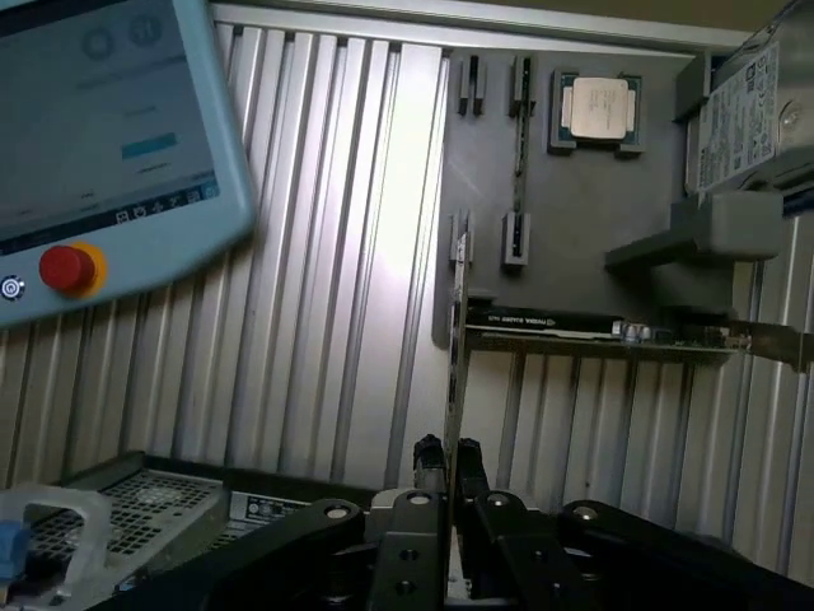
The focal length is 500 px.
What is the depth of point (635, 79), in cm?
33.9
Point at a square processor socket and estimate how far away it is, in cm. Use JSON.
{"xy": [598, 105], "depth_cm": 33.5}
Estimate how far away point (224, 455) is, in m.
0.360
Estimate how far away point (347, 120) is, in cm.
36.7
